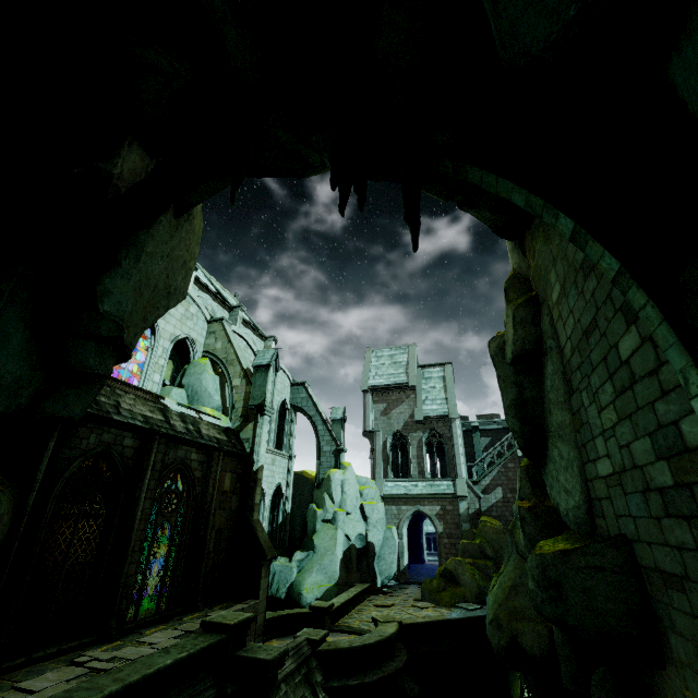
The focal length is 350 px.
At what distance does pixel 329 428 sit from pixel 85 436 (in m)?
20.1

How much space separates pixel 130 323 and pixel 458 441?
2770 centimetres

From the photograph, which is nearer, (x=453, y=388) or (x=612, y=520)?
(x=612, y=520)

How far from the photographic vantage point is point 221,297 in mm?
30688

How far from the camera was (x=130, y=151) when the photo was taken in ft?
26.9

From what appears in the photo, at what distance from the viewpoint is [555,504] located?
36.6 feet

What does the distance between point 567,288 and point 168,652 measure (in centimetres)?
1221

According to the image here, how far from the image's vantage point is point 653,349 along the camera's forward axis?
560 cm

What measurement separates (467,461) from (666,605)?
27486mm

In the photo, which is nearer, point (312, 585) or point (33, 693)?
point (33, 693)

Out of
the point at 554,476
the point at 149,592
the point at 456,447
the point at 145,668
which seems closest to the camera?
the point at 145,668

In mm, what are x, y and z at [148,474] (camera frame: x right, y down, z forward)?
(-6536, 4114, 11398)

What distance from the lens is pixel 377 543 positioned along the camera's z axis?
25.2m

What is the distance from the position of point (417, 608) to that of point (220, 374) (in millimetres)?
17090

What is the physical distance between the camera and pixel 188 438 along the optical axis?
45.3 feet

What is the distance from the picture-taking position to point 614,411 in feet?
23.9

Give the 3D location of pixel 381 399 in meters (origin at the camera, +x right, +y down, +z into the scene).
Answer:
(3.15, 4.97, 34.19)

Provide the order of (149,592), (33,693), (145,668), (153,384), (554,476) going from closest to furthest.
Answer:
(145,668)
(33,693)
(554,476)
(149,592)
(153,384)

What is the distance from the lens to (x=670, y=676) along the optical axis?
20.9 feet

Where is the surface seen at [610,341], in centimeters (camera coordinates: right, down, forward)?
(531, -14, 709)

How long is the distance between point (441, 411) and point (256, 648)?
25.6 meters

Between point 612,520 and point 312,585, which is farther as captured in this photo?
point 312,585

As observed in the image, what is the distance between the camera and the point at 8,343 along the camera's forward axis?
6148 mm
